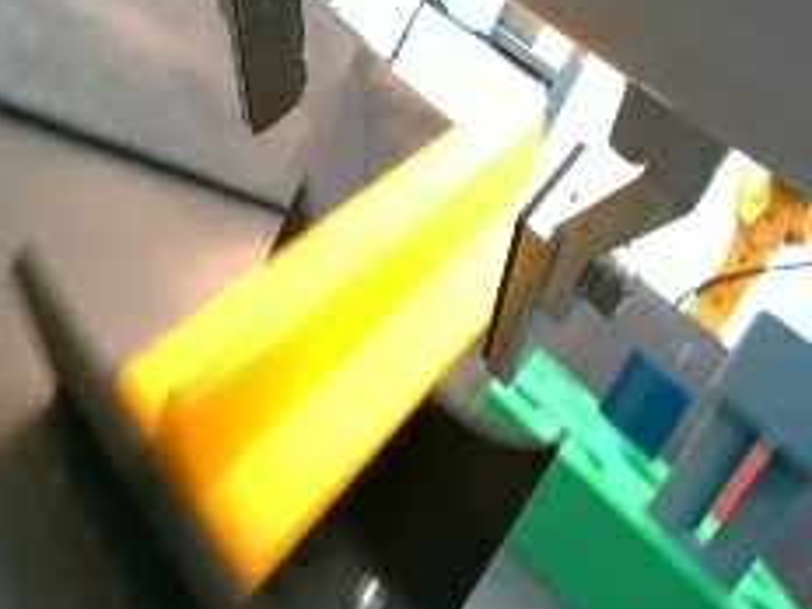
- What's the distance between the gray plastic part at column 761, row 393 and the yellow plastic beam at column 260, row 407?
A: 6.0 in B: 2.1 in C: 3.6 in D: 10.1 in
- D
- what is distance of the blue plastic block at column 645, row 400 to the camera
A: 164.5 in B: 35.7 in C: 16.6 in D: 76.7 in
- C
